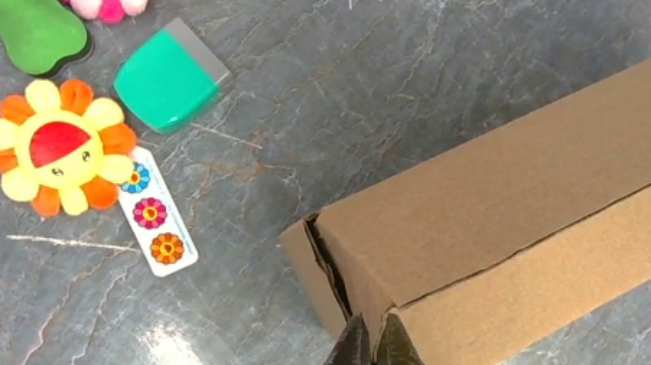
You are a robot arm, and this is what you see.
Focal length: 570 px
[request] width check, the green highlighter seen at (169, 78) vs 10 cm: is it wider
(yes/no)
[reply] No
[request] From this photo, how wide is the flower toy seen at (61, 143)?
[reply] 6.8 cm
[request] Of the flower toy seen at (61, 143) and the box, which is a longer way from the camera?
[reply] The flower toy
